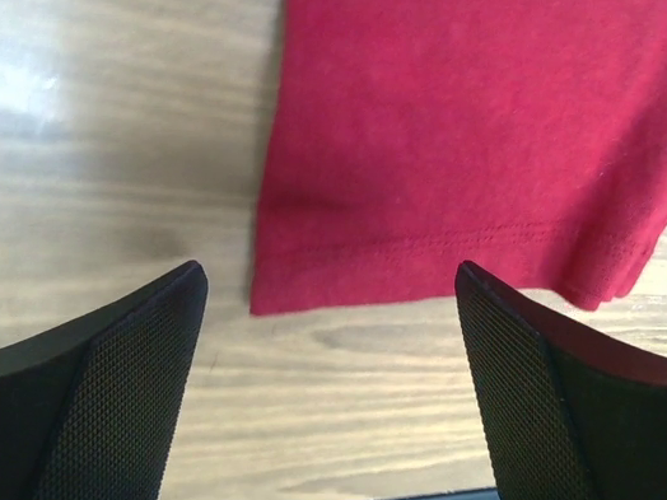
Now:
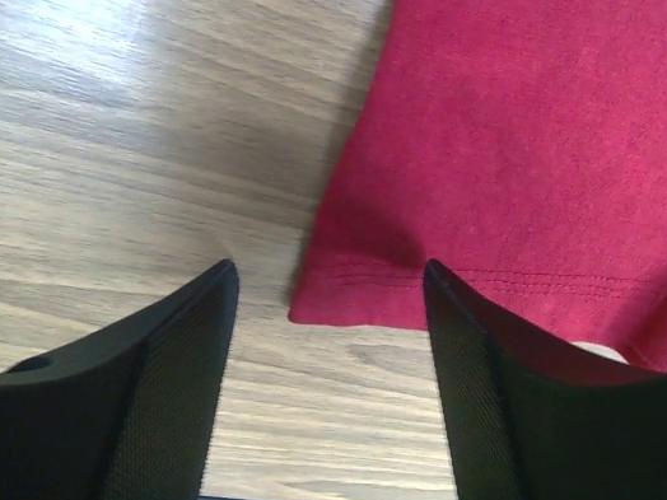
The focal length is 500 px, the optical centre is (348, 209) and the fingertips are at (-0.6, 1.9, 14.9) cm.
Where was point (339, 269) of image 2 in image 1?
[288, 257]
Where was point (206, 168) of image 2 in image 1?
[149, 183]
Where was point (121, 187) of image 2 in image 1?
[73, 214]
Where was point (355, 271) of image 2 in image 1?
[303, 257]
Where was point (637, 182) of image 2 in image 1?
[528, 133]
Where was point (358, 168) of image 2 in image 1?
[285, 161]
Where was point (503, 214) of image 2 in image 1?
[422, 181]
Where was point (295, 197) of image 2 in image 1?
[235, 196]
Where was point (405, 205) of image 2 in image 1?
[334, 187]
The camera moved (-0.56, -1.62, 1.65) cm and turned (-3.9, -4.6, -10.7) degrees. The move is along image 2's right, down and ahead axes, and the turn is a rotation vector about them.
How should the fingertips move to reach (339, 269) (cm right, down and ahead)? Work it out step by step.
Match in image 1: (288, 257)
Lens distortion: small
Without the rotation = (288, 257) rotated by (3.9, 4.6, 10.7) degrees = (324, 215)
Shift in y = 215 − 269 = -54 px
Pixels from centre = 215 − 209 = 6 px
Depth = (focal length × move down − pixels from centre × move ahead) / shift = (500 × (-1.62) − 6 × 1.65) / (-54) = (-810 − 9.9) / (-54) = -819.9 / (-54) = 15.2 cm
Right of the camera = (x − centre x) × depth / focal length = (339 − 348) × 15.2 / 500 = -0.3 cm
Down from the camera = (y − centre y) × depth / focal length = (269 − 209) × 15.2 / 500 = 1.8 cm
Offset = (right, down, depth) − fingertips = (-0.3, 1.8, 15.2) − (-0.6, 1.9, 14.9) = (0.3, -0.1, 0.3) cm
Would the fingertips close on that exact spot? yes
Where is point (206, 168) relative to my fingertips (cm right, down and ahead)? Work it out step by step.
Match in image 1: (149, 183)
Lens distortion: small
Without the rotation = (149, 183) rotated by (3.9, 4.6, 10.7) degrees = (204, 118)
Shift in y = 118 − 168 = -50 px
Pixels from centre = 118 − 209 = -91 px
Depth = (focal length × move down − pixels from centre × move ahead) / shift = (500 × (-1.62) − (-91) × 1.65) / (-50) = (-810 − (-150.15)) / (-50) = -659.85 / (-50) = 13.2 cm
Right of the camera = (x − centre x) × depth / focal length = (206 − 348) × 13.2 / 500 = -3.7 cm
Down from the camera = (y − centre y) × depth / focal length = (168 − 209) × 13.2 / 500 = -1.1 cm
Offset = (right, down, depth) − fingertips = (-3.7, -1.1, 13.2) − (-0.6, 1.9, 14.9) = (-3.1, -3.0, -1.7) cm
Would the fingertips close on that exact spot? no
